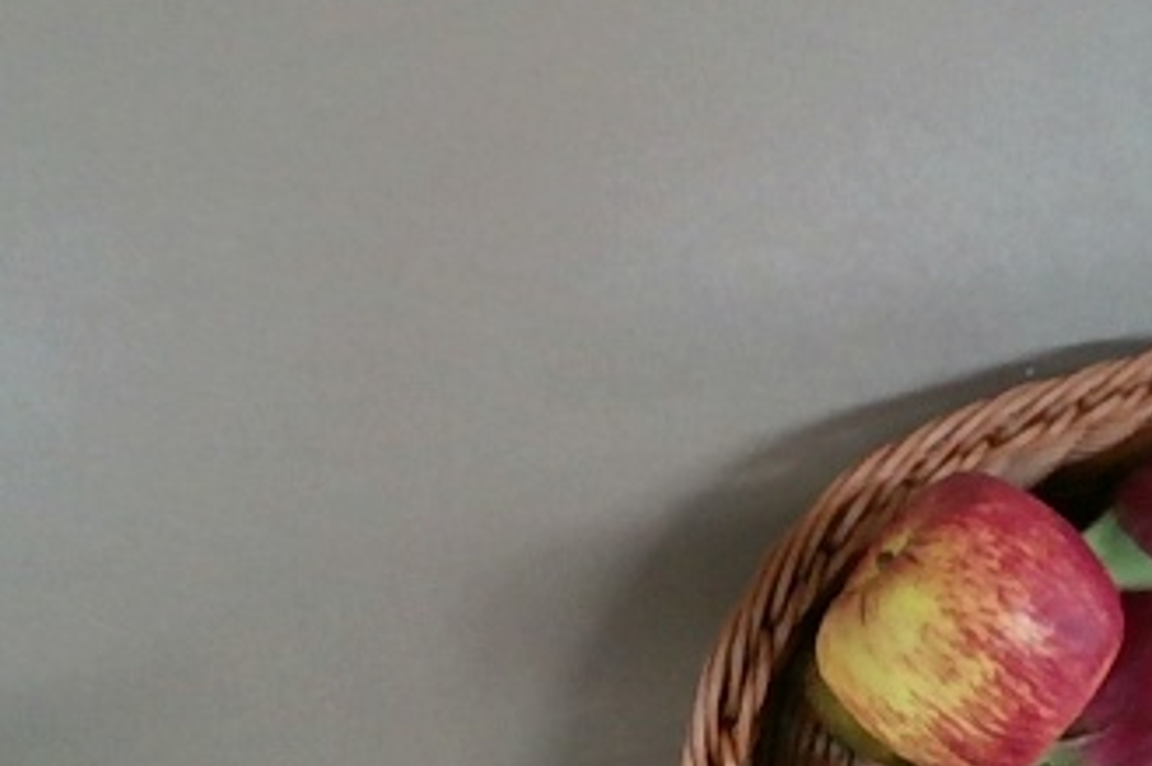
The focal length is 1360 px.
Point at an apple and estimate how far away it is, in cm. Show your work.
Position in the image: (968, 641)
Endpoints: (891, 754), (1052, 512)
Size in pixels = sqrt((1052 - 891)**2 + (754 - 512)**2) = 291 px
Physical size ~ 7.0 cm
Depth = focal length * physical size / size in pixels = 1360 * 7.0 / 291 = 32.7 cm
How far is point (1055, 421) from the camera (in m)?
0.38
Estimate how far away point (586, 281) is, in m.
0.42
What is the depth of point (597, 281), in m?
0.42
